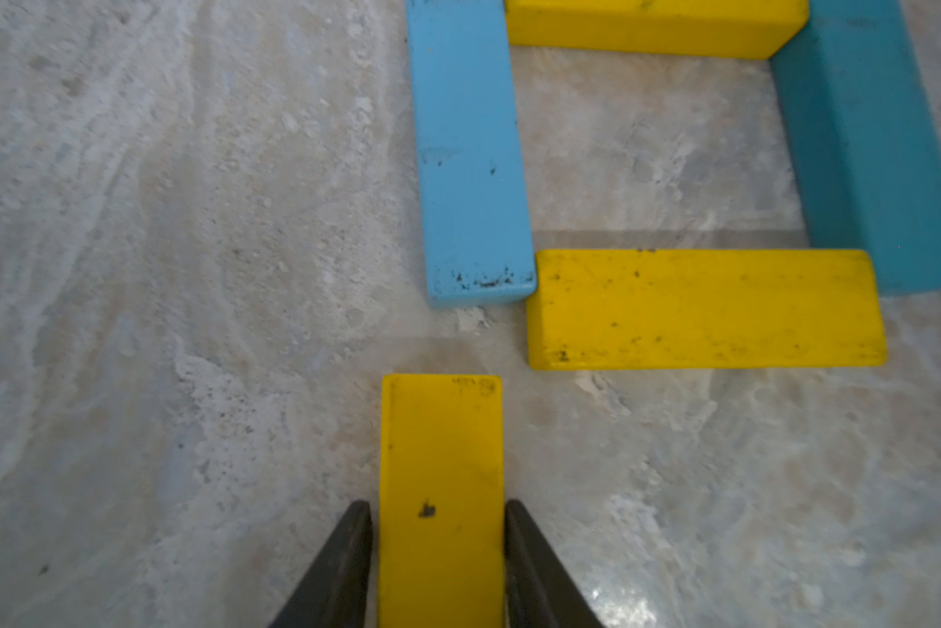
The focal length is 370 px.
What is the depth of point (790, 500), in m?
0.10
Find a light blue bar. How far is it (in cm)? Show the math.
Location: (468, 145)
Endpoints: (416, 149), (519, 140)
Span in the image = √((519 − 416)² + (149 − 140)²) = 103 px
Actual span ≈ 2.9 cm
Depth = focal length × actual span / span in the image = 370 × 2.9 / 103 = 10.4 cm
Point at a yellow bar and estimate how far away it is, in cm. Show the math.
Location: (703, 308)
Endpoints: (706, 249), (706, 368)
Span in the image = 368 − 249 = 119 px
Actual span ≈ 2.9 cm
Depth = focal length × actual span / span in the image = 370 × 2.9 / 119 = 9.0 cm
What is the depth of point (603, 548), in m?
0.10
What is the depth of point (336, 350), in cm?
10.5
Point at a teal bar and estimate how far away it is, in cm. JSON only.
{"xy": [873, 145], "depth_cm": 10.4}
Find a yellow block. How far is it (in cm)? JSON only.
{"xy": [441, 437], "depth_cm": 8.1}
